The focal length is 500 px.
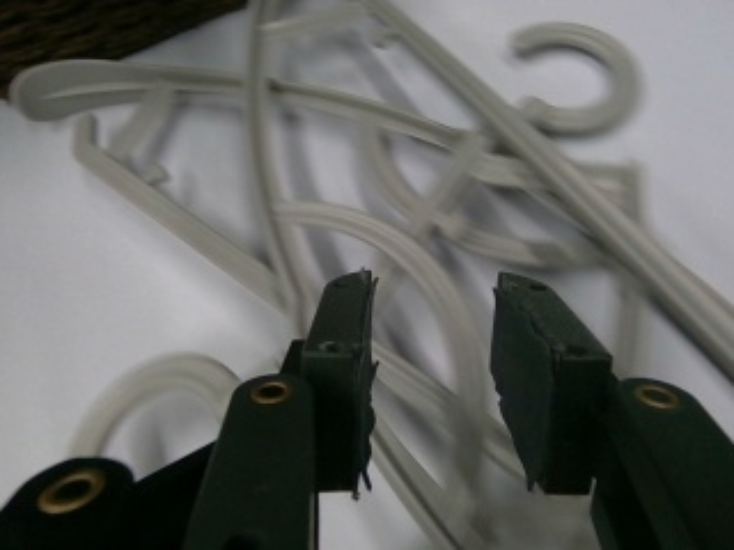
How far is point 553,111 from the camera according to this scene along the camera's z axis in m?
0.21

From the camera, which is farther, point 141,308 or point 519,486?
point 141,308

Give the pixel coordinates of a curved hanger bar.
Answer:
(416, 276)

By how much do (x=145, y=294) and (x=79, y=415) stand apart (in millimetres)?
52

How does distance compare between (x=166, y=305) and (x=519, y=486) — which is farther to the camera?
(x=166, y=305)

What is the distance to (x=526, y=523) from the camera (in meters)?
0.15

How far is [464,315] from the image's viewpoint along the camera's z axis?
0.17m

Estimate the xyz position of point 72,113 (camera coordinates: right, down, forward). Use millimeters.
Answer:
(-148, -81, 254)

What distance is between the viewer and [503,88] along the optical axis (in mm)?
227

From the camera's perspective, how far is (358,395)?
0.246 feet

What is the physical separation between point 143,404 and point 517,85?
20.8 cm

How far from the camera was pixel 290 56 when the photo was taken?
25.6cm

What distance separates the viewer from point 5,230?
0.775 ft

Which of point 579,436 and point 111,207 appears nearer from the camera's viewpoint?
point 579,436

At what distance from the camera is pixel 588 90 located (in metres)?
0.22

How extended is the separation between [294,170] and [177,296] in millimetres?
73

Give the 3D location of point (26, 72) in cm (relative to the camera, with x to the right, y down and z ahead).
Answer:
(-15.7, -9.4, 23.4)
